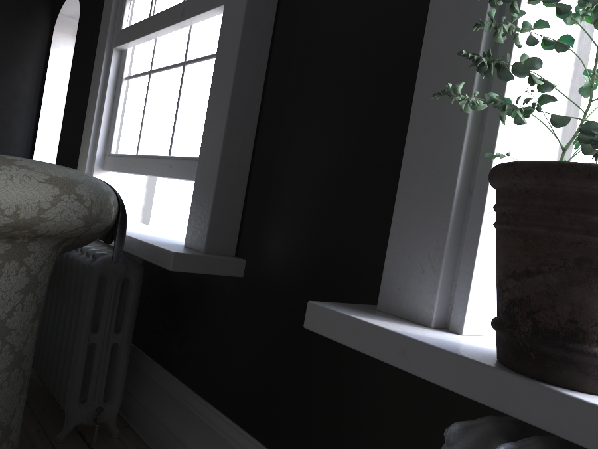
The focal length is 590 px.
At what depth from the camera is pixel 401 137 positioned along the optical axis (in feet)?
5.40

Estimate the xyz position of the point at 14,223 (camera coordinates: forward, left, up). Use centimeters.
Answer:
(147, 71, 0)

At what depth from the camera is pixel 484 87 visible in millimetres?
1310

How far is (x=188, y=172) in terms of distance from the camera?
8.45 ft

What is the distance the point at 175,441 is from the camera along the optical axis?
2405mm

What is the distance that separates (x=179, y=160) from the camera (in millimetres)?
2668

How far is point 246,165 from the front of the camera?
2.26m

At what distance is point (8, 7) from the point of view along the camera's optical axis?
517cm

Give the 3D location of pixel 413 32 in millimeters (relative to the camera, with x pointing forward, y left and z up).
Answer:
(1661, -322, 541)

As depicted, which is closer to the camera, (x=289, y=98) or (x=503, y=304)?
(x=503, y=304)

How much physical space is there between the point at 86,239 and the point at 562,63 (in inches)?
61.5

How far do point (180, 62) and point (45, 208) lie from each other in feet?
5.03

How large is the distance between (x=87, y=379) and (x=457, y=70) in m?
2.08

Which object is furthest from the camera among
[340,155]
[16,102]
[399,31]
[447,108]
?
[16,102]

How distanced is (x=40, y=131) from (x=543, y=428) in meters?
5.34

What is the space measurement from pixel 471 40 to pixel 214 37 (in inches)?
61.5

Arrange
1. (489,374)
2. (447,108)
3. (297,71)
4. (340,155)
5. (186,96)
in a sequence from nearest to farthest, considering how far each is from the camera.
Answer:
(489,374)
(447,108)
(340,155)
(297,71)
(186,96)

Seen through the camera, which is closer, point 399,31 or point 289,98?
point 399,31

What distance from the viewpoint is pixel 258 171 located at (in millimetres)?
2226

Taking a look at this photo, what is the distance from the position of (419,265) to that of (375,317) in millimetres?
161

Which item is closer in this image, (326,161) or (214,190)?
(326,161)

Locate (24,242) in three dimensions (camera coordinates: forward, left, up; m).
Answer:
(1.67, 0.78, -0.05)

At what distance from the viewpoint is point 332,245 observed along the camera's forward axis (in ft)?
5.97
